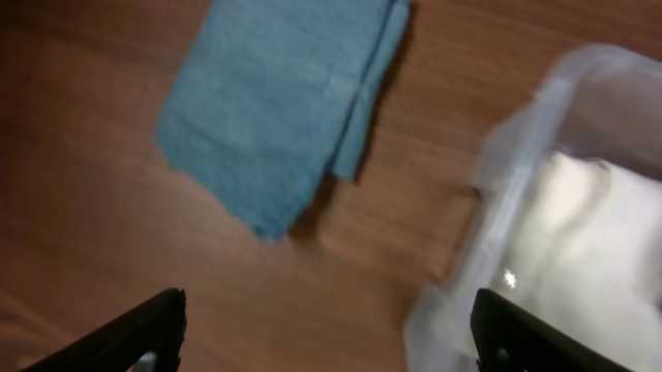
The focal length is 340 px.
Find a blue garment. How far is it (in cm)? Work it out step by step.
Pixel: (265, 117)
Endpoints: (182, 68), (367, 130)
Size in the image = √((367 - 182)² + (130 - 68)²) = 195 px
Real size ≈ 18.2 cm
Depth = focal length × real size / size in the image = 340 × 18.2 / 195 = 31.7 cm
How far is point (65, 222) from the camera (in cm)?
35.7
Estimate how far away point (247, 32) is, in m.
0.307
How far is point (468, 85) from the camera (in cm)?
33.3
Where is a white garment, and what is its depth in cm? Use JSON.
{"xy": [582, 279], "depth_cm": 24.8}
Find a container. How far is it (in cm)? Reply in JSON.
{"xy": [592, 117], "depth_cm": 28.0}
